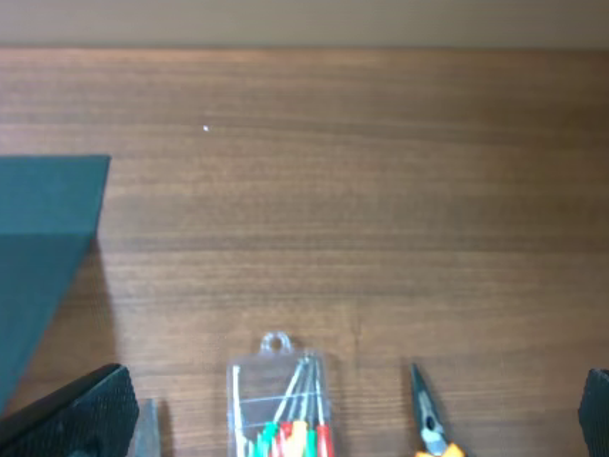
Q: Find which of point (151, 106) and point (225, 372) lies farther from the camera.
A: point (151, 106)
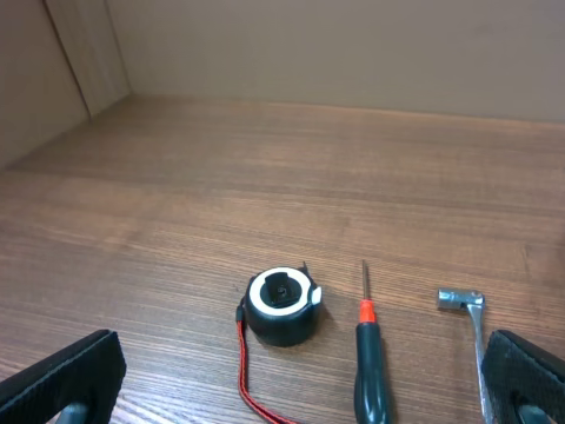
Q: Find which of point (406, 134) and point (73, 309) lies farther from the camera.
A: point (406, 134)
